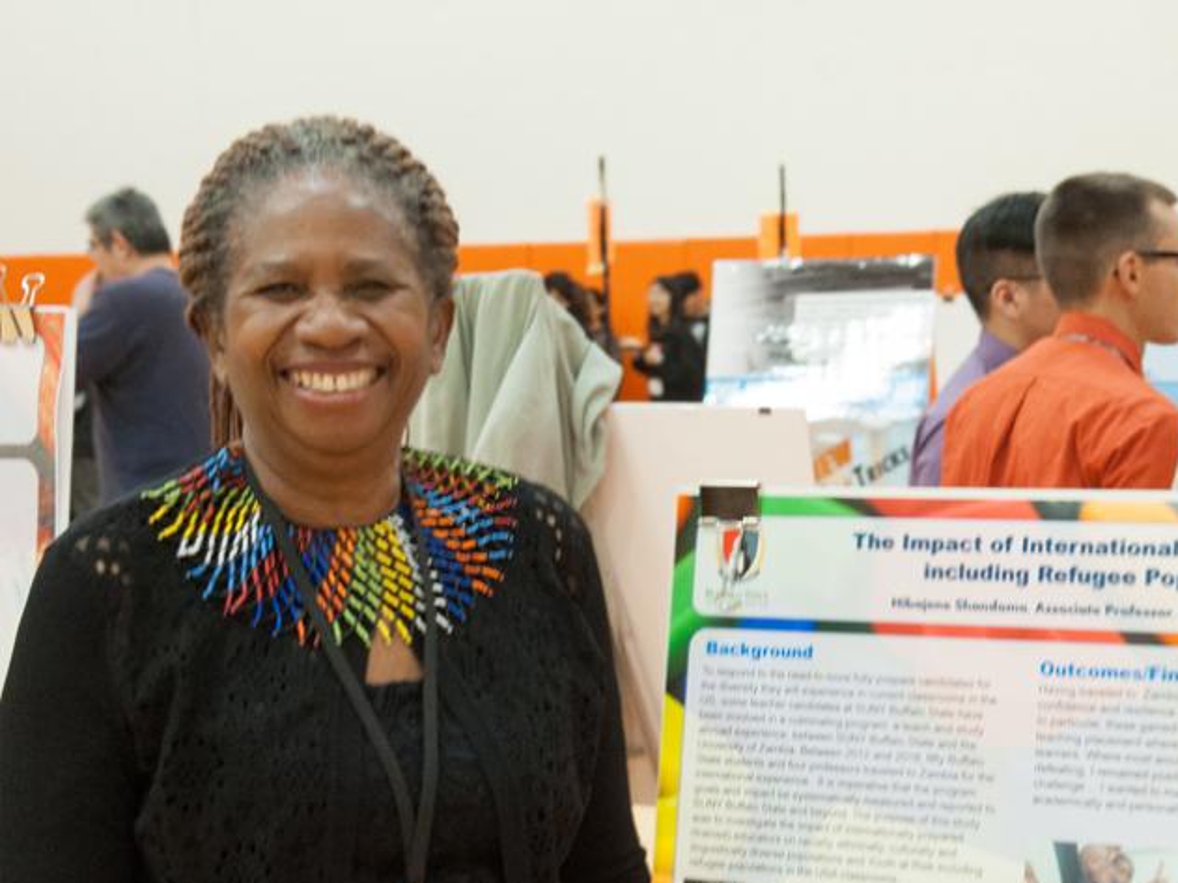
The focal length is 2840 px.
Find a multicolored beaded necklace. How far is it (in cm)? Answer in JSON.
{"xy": [350, 553], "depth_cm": 214.0}
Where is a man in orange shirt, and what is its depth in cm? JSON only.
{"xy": [1087, 351], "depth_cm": 354.4}
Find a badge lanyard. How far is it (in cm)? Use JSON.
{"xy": [370, 723], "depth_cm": 207.3}
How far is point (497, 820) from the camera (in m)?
2.115
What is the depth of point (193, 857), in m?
2.044
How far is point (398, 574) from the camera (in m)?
2.146
